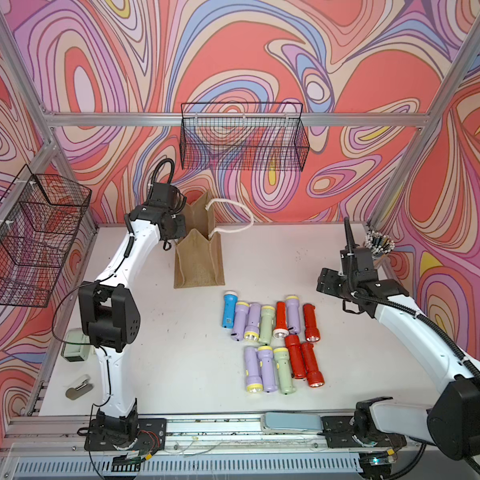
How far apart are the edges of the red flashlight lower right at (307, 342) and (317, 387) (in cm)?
12.4
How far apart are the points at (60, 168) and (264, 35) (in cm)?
76.8
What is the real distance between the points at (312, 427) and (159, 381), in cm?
48.8
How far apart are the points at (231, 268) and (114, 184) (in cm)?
54.6
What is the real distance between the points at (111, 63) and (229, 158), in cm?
44.6
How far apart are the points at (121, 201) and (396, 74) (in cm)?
100.2
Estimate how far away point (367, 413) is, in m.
0.664
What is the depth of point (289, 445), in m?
0.737
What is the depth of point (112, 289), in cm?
53.1
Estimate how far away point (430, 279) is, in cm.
93.0
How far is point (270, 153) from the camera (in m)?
1.026
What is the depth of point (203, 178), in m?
1.102
